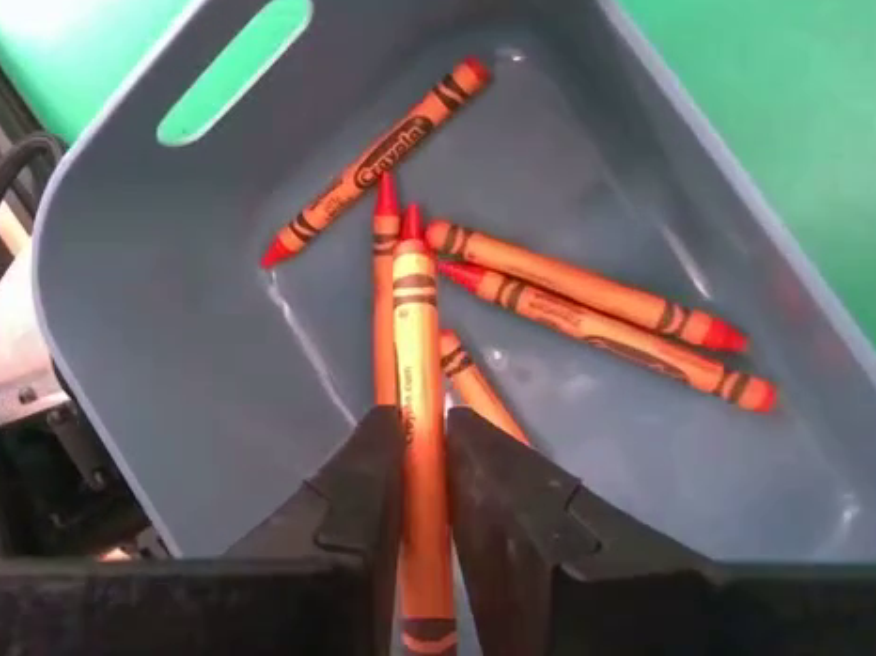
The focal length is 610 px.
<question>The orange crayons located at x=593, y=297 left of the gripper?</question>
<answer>Nope</answer>
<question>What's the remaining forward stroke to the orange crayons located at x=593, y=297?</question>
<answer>62 mm</answer>
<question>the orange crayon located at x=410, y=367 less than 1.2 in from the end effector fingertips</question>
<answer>Yep</answer>
